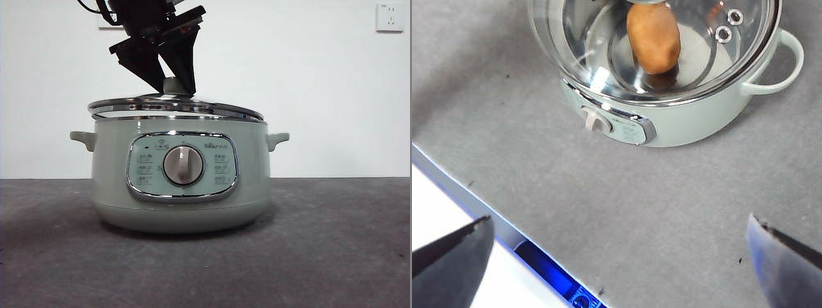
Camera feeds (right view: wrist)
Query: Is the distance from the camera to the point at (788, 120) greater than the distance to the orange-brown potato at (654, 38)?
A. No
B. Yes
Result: B
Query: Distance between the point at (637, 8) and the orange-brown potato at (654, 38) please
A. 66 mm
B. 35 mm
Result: B
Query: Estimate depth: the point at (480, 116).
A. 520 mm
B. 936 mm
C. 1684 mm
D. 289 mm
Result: A
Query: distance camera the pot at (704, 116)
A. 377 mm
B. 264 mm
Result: A
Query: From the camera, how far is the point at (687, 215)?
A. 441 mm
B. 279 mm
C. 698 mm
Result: A
